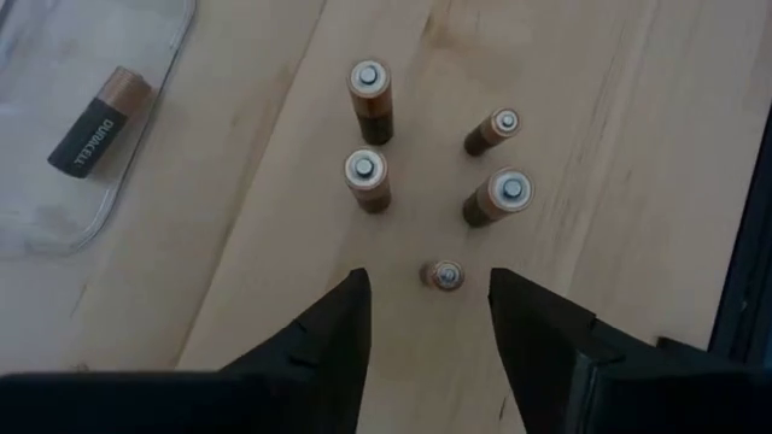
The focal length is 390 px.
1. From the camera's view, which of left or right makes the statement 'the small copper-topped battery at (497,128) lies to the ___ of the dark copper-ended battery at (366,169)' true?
right
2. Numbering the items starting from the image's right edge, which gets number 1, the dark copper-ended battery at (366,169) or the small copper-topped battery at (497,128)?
the small copper-topped battery
